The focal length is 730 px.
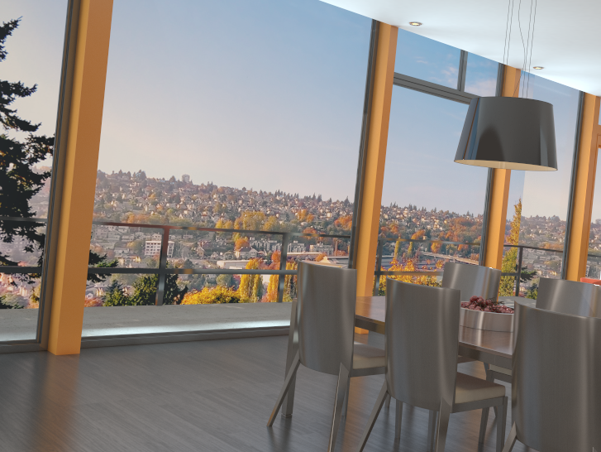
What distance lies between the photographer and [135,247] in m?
6.02

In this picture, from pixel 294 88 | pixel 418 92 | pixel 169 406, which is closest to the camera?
pixel 169 406

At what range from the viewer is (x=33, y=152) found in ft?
17.9

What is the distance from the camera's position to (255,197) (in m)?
6.72

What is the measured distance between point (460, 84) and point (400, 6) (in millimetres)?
2040

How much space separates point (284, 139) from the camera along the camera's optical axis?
6.87 metres

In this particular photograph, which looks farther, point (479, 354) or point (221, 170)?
point (221, 170)

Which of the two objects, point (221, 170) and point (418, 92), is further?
point (418, 92)

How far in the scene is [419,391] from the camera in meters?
3.44

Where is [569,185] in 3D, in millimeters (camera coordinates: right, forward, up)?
(3801, 10115, 564)

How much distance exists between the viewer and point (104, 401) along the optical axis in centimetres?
445

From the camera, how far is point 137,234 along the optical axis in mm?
6023

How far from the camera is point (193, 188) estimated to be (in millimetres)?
6310

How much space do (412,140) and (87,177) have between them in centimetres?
377

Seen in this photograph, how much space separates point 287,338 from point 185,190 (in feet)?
5.61

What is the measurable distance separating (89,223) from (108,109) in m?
0.91

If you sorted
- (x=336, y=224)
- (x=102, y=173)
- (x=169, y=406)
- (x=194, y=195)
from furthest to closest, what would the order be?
(x=336, y=224) > (x=194, y=195) > (x=102, y=173) > (x=169, y=406)

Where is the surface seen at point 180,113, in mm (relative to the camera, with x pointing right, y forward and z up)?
(-995, 6163, 934)

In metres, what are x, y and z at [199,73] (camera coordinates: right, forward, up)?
(-0.85, 6.24, 1.29)

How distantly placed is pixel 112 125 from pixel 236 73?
1244 mm

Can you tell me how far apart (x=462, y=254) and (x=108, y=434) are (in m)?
5.69

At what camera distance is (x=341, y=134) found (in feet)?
24.0

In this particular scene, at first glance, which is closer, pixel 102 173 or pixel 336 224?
pixel 102 173
